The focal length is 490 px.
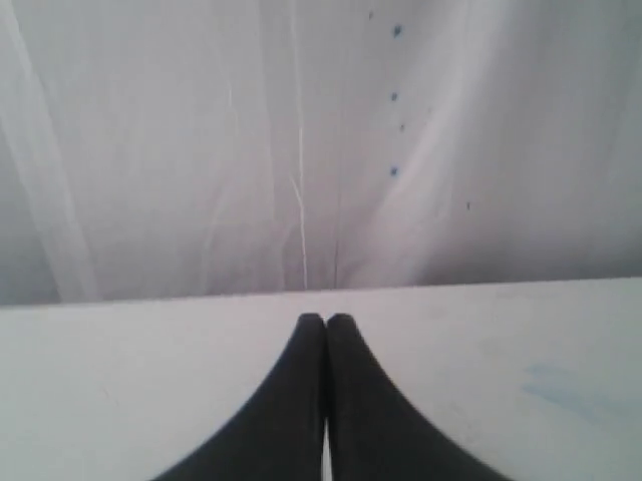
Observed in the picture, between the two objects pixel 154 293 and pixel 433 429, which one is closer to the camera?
pixel 433 429

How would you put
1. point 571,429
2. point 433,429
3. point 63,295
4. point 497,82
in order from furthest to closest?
1. point 63,295
2. point 497,82
3. point 571,429
4. point 433,429

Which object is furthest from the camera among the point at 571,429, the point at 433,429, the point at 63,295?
the point at 63,295

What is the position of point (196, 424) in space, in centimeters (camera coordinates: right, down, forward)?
(-12.9, 21.5, 51.9)

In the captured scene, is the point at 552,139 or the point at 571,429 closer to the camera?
the point at 571,429

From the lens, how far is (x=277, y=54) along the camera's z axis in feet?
1.926

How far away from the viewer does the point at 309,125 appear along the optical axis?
636 mm

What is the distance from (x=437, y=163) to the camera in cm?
68.0

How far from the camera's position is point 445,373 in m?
0.597

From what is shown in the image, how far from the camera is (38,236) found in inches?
27.06

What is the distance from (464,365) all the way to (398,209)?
22.7 cm

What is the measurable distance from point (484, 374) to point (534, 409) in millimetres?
66

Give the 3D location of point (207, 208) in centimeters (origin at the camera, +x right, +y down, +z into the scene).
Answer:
(-15.6, -1.3, 68.3)

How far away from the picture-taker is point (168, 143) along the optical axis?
633 millimetres

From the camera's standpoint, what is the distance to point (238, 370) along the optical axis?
0.590 m

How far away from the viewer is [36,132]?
617 millimetres

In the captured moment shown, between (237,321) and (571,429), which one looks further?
(237,321)

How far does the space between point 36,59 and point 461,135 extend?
0.528 m

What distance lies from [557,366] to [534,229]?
0.217m

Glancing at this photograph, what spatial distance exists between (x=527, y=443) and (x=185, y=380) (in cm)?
37.5

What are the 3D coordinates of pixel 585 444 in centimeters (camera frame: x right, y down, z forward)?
(27.2, 23.1, 51.0)

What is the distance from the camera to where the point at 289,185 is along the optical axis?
676 mm

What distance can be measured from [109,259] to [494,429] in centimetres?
54.3
